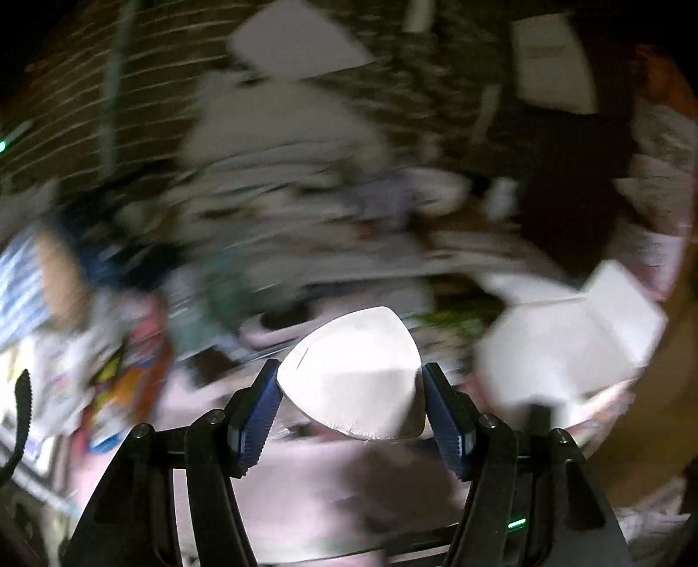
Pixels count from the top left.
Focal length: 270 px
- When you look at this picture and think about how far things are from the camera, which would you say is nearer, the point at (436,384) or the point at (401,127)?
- The point at (436,384)
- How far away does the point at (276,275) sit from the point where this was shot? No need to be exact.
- About 335 mm
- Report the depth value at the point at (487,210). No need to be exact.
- About 466 mm
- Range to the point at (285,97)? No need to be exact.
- About 361 mm
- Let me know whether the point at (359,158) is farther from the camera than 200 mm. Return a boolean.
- True
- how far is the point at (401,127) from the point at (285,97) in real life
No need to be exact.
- About 319 mm
